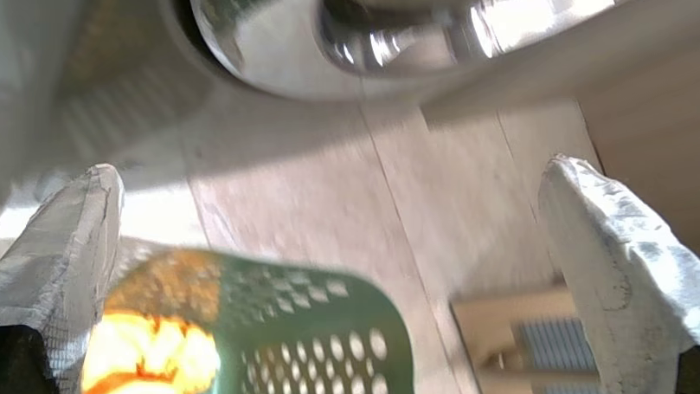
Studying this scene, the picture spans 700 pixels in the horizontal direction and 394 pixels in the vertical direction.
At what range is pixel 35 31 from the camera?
297 millimetres

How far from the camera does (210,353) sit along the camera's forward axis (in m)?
0.72

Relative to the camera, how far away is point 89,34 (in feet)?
1.01

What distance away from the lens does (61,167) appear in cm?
53.0

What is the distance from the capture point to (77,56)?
0.34m

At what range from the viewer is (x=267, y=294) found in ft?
1.86

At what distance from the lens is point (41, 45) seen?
313 mm

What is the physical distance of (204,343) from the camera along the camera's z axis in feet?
2.33
